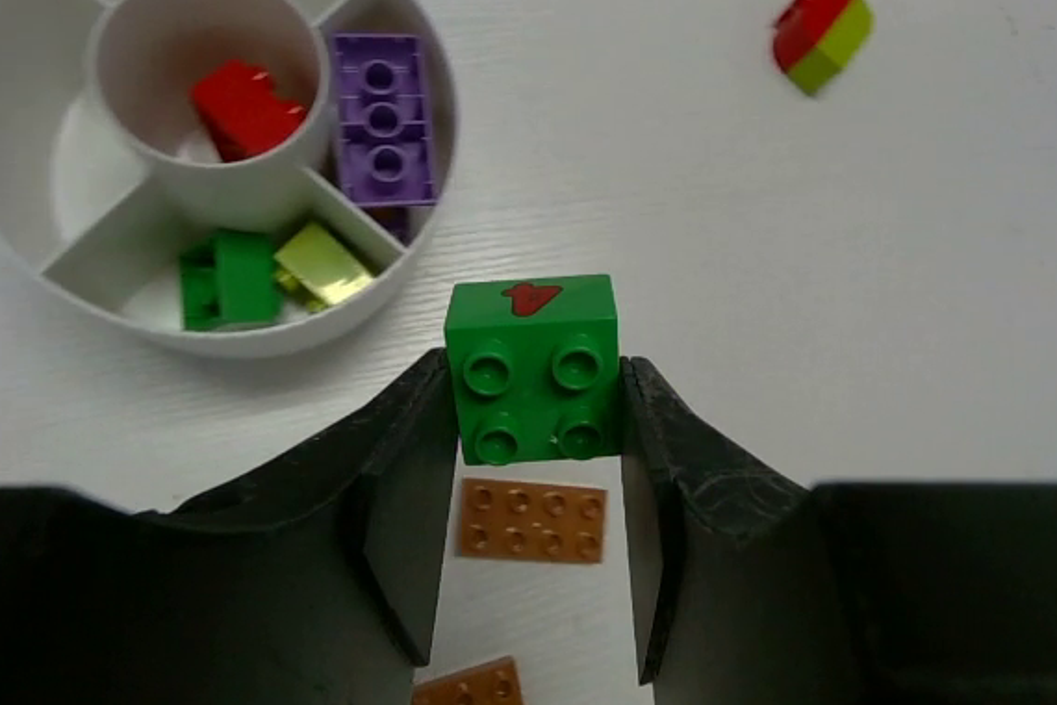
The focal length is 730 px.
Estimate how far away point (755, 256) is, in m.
0.379
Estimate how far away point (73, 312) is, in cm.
28.7
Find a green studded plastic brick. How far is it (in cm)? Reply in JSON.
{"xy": [533, 346], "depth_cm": 13.3}
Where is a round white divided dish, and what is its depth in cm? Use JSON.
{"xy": [108, 179], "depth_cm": 28.2}
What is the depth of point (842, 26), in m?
0.387
